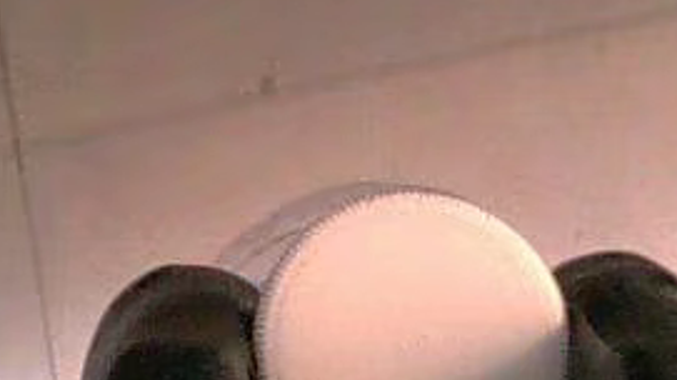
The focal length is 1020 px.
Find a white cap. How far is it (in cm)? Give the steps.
Position in the image: (410, 316)
Opposite edges: (258, 350), (565, 350)
Apparent span = 565 − 258 = 307 px
Real span ≈ 2.7 cm
Distance = focal length × real span ÷ apparent span = 1020 × 2.7 ÷ 307 = 9.0 cm
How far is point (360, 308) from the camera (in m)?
0.089
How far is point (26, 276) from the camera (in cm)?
67.3
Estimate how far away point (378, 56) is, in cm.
68.3
